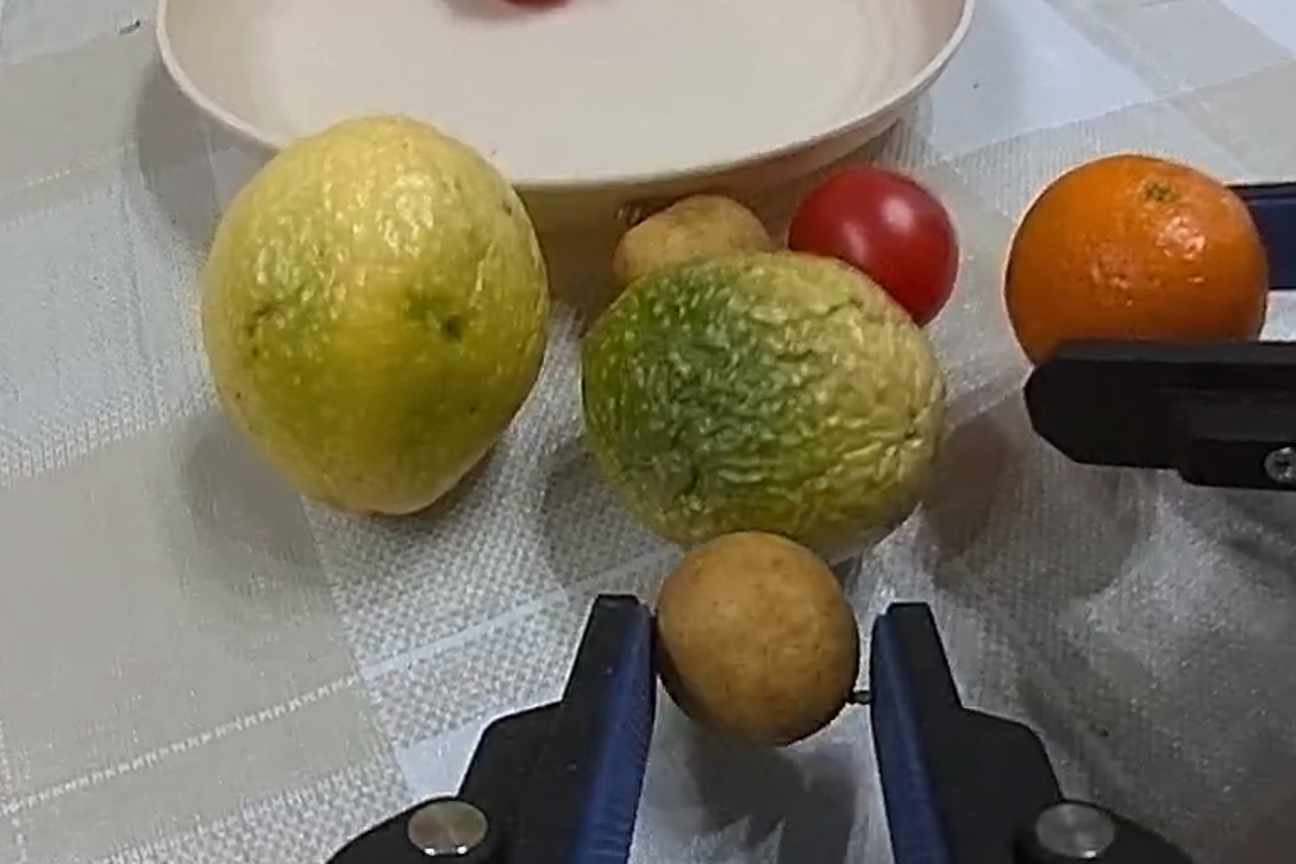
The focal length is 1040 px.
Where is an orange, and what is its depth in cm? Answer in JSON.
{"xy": [1140, 248], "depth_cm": 13.8}
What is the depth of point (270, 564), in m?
0.148
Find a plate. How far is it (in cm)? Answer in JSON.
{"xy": [688, 65], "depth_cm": 24.2}
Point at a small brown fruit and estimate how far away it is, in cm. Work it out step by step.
Pixel: (754, 624)
Edge pixels: (733, 734), (783, 537)
Apparent size = √((783 − 733)² + (734 − 537)²) = 203 px
True size ≈ 2.4 cm
Depth = focal length × true size / apparent size = 1040 × 2.4 / 203 = 12.3 cm
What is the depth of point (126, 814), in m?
0.118
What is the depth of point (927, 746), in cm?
9.4
